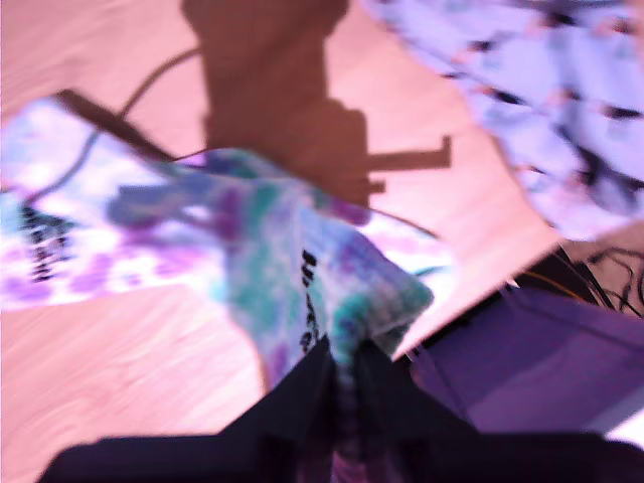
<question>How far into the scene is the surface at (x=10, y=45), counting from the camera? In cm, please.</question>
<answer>27.9 cm</answer>
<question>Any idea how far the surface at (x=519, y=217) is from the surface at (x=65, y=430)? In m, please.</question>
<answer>0.343 m</answer>
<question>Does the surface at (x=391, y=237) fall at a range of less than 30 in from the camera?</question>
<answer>yes</answer>
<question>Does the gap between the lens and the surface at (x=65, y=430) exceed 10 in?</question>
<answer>yes</answer>
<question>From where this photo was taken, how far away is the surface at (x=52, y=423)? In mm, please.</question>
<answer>313 mm</answer>
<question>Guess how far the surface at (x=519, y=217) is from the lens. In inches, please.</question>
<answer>12.2 in</answer>
